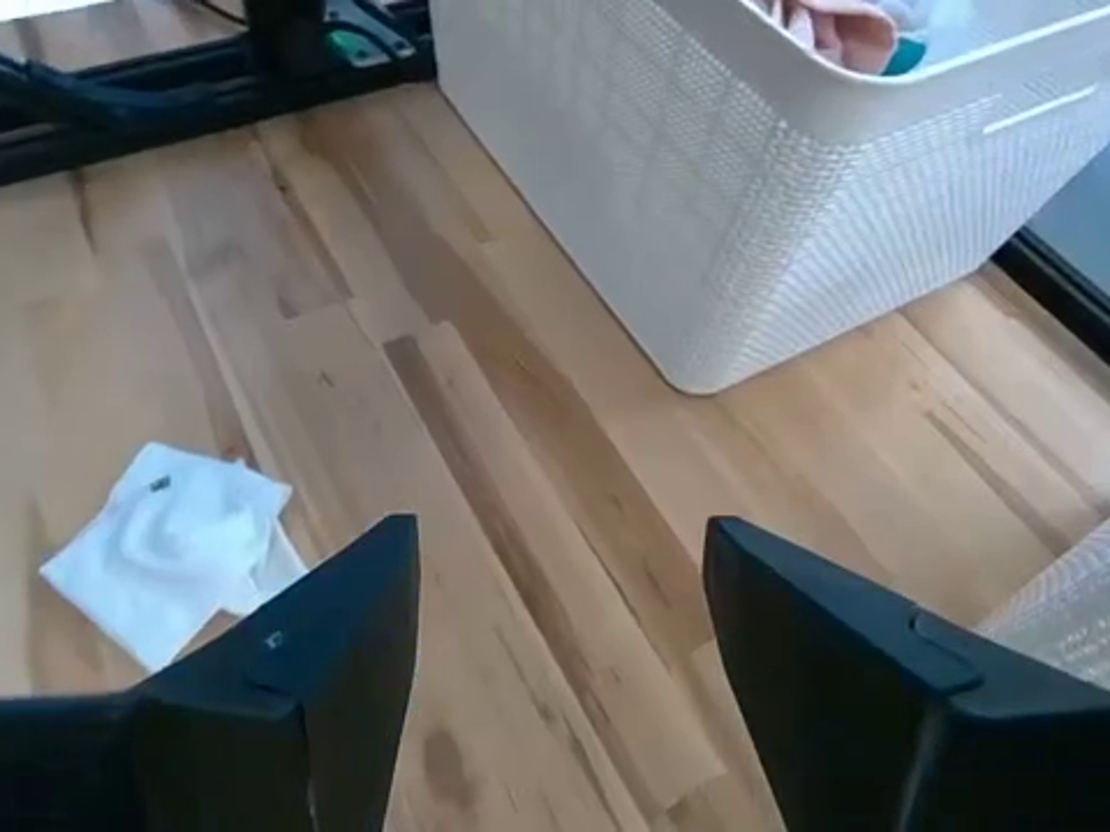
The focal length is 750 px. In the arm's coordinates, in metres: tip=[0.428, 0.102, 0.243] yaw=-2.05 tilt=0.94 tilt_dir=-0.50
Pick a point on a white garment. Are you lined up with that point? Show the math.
White garment: pixel (176, 539)
Spot straight below the gripper: (510, 781)
Error right in the picture ≈ -0.155 m
Error up in the picture ≈ 0.095 m
Picture right, in the arm's axes = (cos(yaw), sin(yaw)) = (cos(-2.05), sin(-2.05)) = (-0.461, -0.887)
Picture up, in the arm's axes = (-sin(yaw), cos(yaw)) = (0.887, -0.461)
Move = error right × picture right + error up × picture up = -0.155 × (-0.461, -0.887) + 0.095 × (0.887, -0.461) = (0.156, 0.094) m
Goal = tip + move = (0.428, 0.102) + (0.156, 0.094) = (0.584, 0.196) m
Length of the move = √(0.156² + 0.094²) = 0.182 m
Lined up (within 0.02 m)? 0.182 ≥ 0.02, so no
